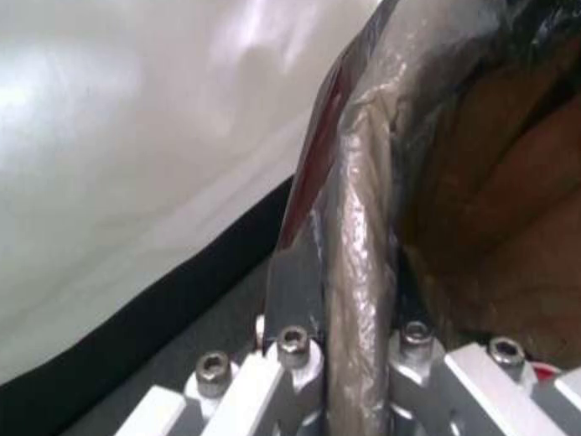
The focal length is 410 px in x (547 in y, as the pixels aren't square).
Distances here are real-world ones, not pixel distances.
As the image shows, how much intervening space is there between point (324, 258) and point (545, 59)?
0.451 feet

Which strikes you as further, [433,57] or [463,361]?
[433,57]

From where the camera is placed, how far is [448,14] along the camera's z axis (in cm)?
12.5

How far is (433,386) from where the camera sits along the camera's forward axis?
0.092 m

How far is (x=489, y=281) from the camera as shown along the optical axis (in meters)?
0.230

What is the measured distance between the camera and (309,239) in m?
0.124

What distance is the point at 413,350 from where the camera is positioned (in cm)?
9.9

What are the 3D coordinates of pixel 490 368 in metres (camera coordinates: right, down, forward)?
(0.042, 0.024, 0.084)

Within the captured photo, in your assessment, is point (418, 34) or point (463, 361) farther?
point (418, 34)

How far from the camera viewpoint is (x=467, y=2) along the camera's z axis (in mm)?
128

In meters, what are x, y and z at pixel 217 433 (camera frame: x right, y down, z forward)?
(-0.014, 0.031, 0.077)

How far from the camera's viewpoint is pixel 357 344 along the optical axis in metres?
0.098

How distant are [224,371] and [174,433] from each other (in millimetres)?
18

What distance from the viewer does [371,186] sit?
0.108 metres

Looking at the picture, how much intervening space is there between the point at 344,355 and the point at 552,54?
0.154 metres

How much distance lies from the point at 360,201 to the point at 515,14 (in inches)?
4.10

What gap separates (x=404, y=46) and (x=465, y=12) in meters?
0.025

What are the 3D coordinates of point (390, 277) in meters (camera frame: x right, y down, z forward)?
(0.025, 0.011, 0.104)

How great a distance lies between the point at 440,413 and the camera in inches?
3.55
